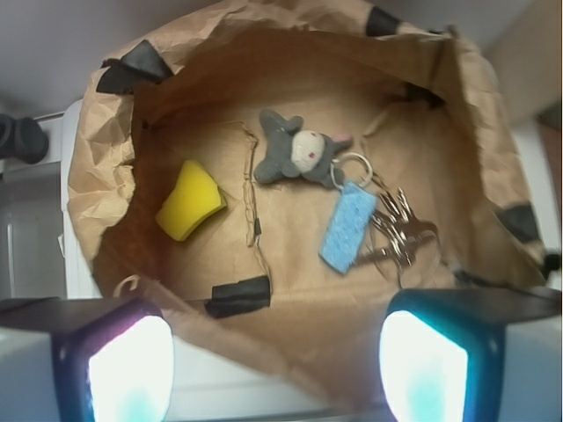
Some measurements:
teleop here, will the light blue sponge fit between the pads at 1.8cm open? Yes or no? no
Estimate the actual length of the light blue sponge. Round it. Somewhere around 7cm.
